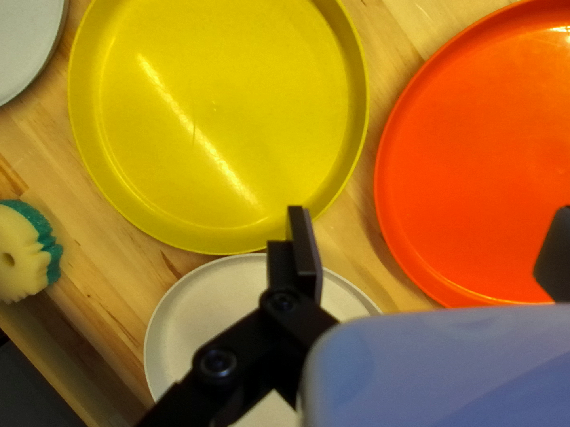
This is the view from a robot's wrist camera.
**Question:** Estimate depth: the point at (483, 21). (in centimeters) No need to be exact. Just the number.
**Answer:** 30

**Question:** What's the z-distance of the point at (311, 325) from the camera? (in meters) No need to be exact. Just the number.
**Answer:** 0.09

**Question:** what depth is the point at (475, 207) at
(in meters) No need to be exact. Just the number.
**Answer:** 0.35

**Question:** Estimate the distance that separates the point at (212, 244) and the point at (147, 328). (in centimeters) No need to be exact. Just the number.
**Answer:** 11

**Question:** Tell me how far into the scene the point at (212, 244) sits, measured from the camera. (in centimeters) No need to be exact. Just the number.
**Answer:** 37

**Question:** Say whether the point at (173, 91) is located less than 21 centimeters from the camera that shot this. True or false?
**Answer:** False

